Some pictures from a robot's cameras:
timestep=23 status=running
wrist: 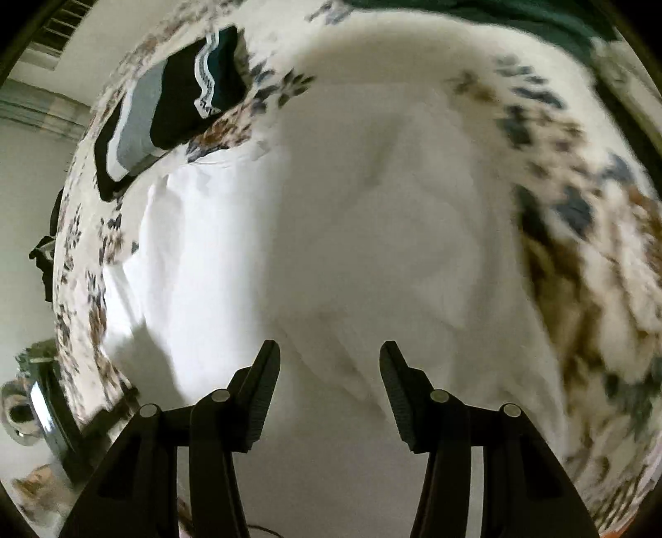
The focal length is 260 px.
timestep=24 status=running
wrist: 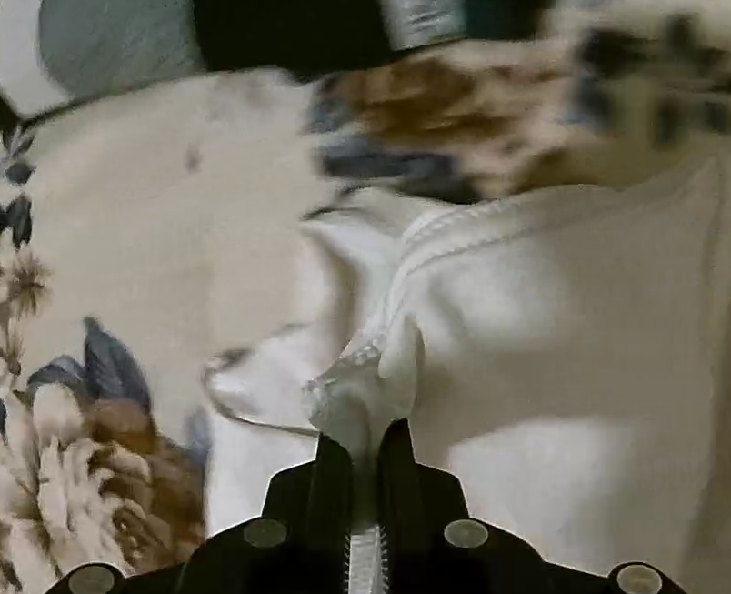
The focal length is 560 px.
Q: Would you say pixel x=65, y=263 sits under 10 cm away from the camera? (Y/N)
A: N
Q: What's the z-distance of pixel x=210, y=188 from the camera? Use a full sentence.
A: From the viewpoint of this photo, pixel x=210, y=188 is 22.8 cm away.
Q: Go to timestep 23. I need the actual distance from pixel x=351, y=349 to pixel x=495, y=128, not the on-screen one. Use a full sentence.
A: From pixel x=351, y=349 to pixel x=495, y=128 it is 18.0 cm.
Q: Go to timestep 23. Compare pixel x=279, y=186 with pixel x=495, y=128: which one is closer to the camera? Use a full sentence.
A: Measured from the camera, the closer of pixel x=279, y=186 and pixel x=495, y=128 is pixel x=495, y=128.
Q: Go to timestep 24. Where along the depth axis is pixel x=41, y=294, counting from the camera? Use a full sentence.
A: The distance between the lens and pixel x=41, y=294 is 25.5 cm.
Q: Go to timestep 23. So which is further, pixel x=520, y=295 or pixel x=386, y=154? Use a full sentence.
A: Looking at pixel x=520, y=295 and pixel x=386, y=154, the one further back is pixel x=386, y=154.
